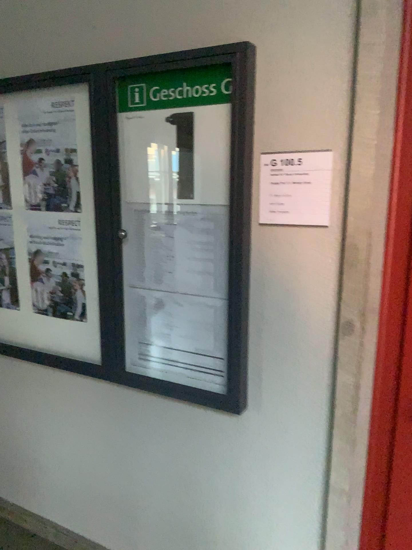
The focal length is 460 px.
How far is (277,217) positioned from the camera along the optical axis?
137cm

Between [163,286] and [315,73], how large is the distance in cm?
82

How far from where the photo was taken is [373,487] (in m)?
1.43

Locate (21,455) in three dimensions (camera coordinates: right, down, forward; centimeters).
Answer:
(-87, 88, 217)

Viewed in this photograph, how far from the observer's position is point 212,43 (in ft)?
4.52

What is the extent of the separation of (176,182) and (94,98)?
43 centimetres

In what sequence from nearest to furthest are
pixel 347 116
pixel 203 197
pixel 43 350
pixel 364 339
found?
pixel 347 116
pixel 364 339
pixel 203 197
pixel 43 350

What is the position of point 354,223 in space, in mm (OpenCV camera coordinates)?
(403, -123, 1237)

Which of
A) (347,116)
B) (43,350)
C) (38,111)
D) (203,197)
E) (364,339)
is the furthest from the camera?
(43,350)

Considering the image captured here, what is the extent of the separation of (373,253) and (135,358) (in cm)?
93

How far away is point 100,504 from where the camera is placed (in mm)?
1954

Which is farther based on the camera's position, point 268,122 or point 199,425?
point 199,425

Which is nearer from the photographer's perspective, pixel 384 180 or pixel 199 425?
pixel 384 180

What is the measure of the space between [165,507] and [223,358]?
71cm

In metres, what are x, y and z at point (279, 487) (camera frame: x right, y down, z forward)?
(0.25, 0.73, 1.52)

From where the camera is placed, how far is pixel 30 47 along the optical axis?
1.73 metres

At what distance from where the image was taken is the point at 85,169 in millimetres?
1692

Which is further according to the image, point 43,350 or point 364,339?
point 43,350

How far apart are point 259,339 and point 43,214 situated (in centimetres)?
101

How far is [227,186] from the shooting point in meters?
1.41

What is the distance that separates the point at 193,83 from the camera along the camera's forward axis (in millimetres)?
1427

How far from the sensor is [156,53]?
4.80 feet

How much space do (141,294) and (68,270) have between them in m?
0.36
